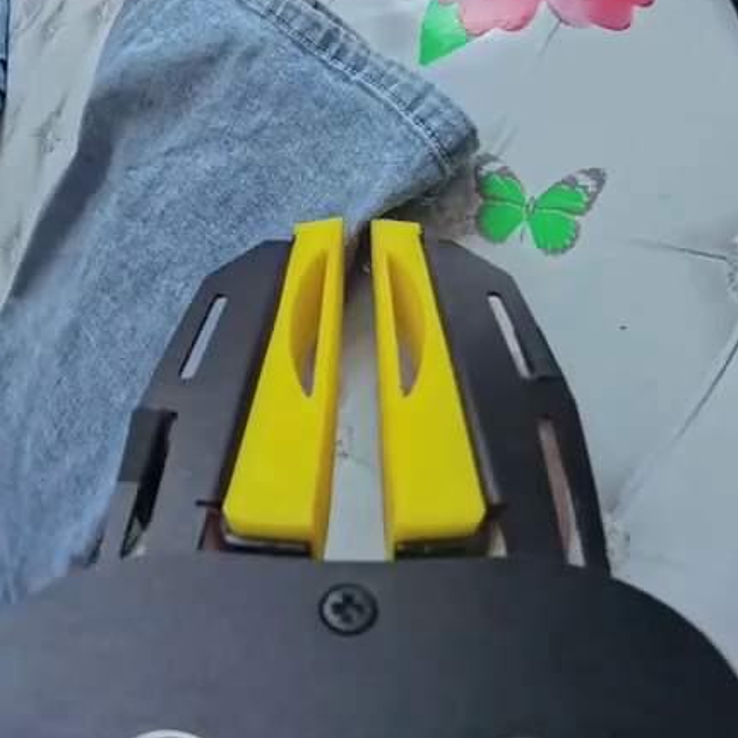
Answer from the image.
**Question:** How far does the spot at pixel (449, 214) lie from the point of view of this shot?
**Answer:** 17.4 cm

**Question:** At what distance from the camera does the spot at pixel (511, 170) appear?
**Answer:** 16.2 cm

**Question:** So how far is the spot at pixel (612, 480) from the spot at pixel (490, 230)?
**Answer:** 10.1 cm

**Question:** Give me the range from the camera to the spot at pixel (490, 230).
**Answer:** 16.9 cm

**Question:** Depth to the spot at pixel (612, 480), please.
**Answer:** 16.3 cm

